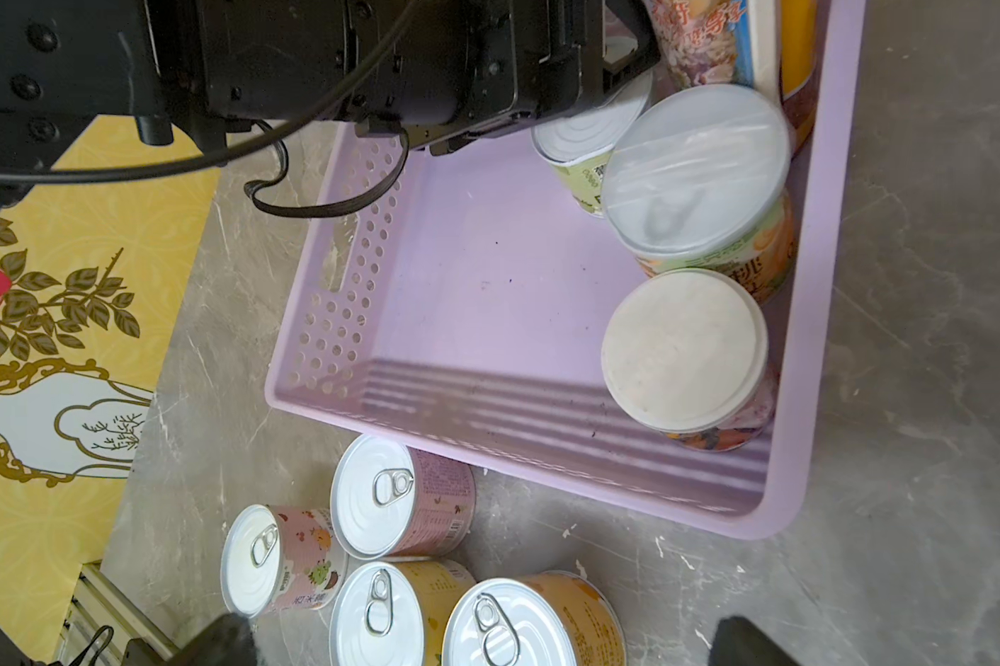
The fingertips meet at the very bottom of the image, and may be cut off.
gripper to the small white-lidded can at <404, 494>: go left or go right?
left
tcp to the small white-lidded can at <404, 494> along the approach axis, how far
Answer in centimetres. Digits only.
16.3
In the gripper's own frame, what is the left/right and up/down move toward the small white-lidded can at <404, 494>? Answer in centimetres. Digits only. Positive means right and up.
-4.3, -10.5
